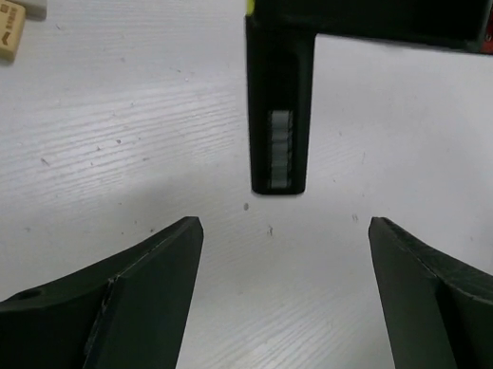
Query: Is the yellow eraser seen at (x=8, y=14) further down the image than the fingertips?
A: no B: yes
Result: A
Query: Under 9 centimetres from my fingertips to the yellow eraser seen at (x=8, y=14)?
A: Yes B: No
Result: B
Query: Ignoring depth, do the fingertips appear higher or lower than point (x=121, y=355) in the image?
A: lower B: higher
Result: B
